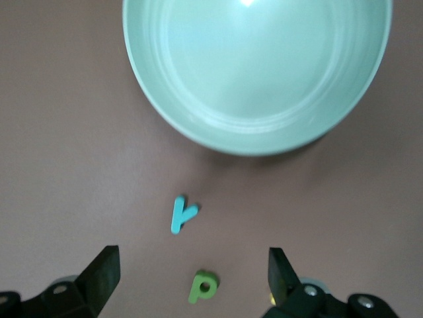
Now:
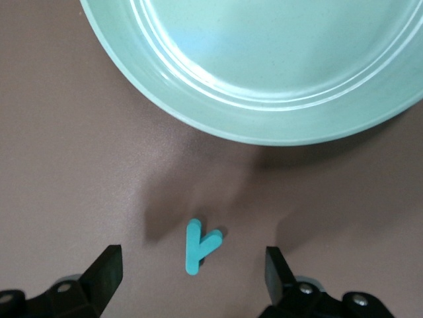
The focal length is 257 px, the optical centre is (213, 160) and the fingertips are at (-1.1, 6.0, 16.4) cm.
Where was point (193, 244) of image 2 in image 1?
[178, 212]
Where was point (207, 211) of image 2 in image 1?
[189, 191]
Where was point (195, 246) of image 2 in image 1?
[179, 214]
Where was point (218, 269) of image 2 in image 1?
[194, 231]
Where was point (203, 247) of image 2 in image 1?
[185, 215]
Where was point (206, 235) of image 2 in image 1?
[187, 207]
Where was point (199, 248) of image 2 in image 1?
[181, 215]
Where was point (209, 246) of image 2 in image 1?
[189, 215]
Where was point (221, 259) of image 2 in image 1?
[196, 224]
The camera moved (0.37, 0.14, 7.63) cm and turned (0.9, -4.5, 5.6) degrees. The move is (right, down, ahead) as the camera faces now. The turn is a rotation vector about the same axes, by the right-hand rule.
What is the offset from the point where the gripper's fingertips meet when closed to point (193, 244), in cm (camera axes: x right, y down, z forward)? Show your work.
Match in image 1: (178, 212)
Lens distortion: small
With the camera's turn undone = (178, 212) rotated by (-0.9, 4.5, -5.6) degrees = (204, 218)
Shift in y = 218 − 244 = -26 px
Pixels from centre = 218 − 160 = 58 px
Depth = (focal length × move down − pixels from centre × move ahead) / shift = (257 × 0.14 − 58 × 7.63) / (-26) = (35.98 − 442.54) / (-26) = -406.56 / (-26) = 15.6 cm
Right of the camera = (x − centre x) × depth / focal length = (193 − 213) × 15.6 / 257 = -1.2 cm
Down from the camera = (y − centre y) × depth / focal length = (244 − 160) × 15.6 / 257 = 5.1 cm
From the fingertips = (right, down, depth) − fingertips = (-1.2, 5.1, 15.6) − (-1.1, 6.0, 16.4) = (-0.1, -0.9, -0.8) cm
If I closed now, would that point be between the fingertips? yes
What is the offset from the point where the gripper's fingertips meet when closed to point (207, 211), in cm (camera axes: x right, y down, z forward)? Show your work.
Match in image 1: (189, 191)
Lens distortion: small
With the camera's turn undone = (189, 191) rotated by (-0.9, 4.5, -5.6) degrees = (213, 196)
Shift in y = 196 − 211 = -15 px
Pixels from centre = 196 − 160 = 36 px
Depth = (focal length × move down − pixels from centre × move ahead) / shift = (257 × 0.14 − 36 × 7.63) / (-15) = (35.98 − 274.68) / (-15) = -238.7 / (-15) = 15.9 cm
Right of the camera = (x − centre x) × depth / focal length = (207 − 213) × 15.9 / 257 = -0.4 cm
Down from the camera = (y − centre y) × depth / focal length = (211 − 160) × 15.9 / 257 = 3.2 cm
From the fingertips = (right, down, depth) − fingertips = (-0.4, 3.2, 15.9) − (-1.1, 6.0, 16.4) = (0.7, -2.8, -0.5) cm
If I closed now, would that point be between the fingertips? no
